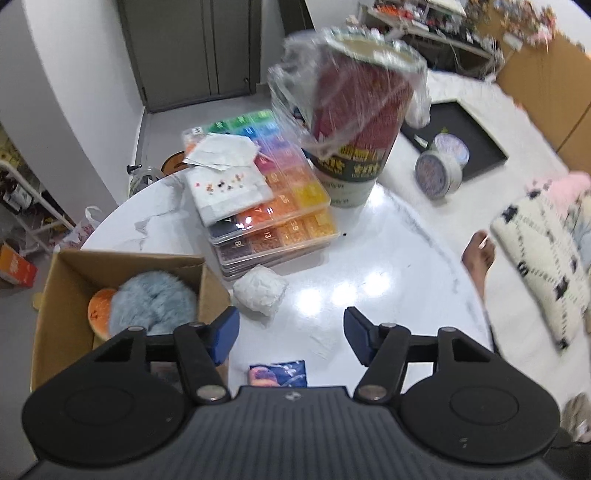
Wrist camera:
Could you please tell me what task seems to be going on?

Sorting items on a table

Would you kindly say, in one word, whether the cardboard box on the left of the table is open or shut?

Open

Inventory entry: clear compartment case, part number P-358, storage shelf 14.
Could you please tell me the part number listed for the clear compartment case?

The part number listed is P-358.

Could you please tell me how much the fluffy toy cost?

I'm sorry, but the photo can't show how much the fluffy toy cost.

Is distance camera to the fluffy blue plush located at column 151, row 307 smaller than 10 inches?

Yes

